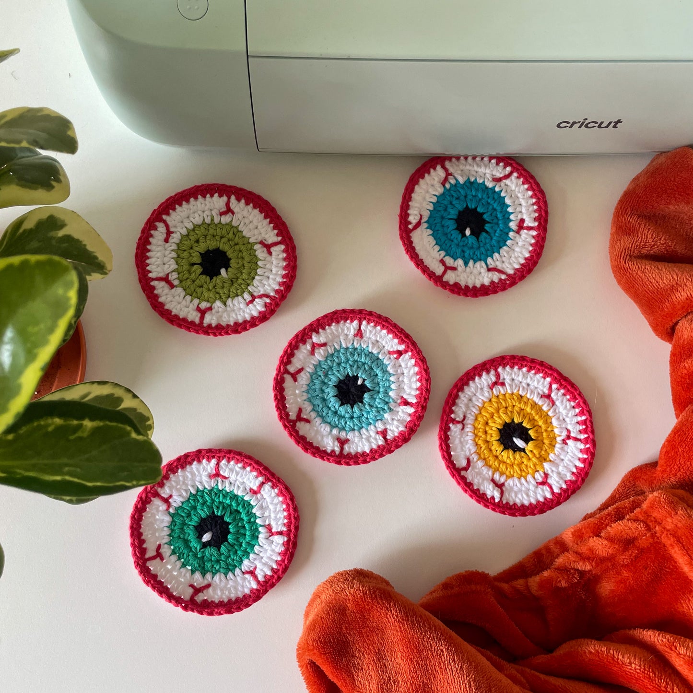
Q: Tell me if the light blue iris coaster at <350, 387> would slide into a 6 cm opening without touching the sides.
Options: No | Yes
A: No
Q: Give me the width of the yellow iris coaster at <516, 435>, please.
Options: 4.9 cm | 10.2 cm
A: 10.2 cm
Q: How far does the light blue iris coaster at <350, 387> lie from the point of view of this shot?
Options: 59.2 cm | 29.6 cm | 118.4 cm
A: 59.2 cm
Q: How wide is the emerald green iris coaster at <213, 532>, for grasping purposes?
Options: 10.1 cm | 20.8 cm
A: 10.1 cm
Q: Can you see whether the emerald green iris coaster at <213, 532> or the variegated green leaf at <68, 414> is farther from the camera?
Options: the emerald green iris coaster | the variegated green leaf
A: the emerald green iris coaster
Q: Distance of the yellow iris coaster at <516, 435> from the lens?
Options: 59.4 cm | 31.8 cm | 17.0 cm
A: 59.4 cm
